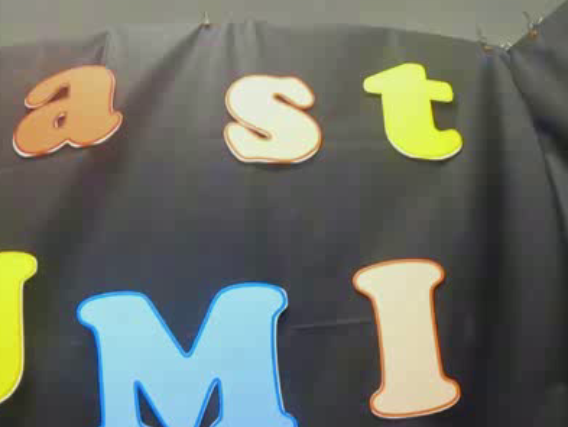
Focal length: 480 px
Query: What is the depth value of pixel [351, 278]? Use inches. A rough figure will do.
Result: 32
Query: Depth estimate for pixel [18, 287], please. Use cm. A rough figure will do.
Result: 71
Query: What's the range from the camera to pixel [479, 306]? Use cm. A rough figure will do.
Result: 83
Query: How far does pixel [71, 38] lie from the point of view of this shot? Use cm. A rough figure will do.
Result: 97
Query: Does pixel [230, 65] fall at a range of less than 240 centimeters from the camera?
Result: Yep
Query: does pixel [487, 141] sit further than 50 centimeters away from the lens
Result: Yep
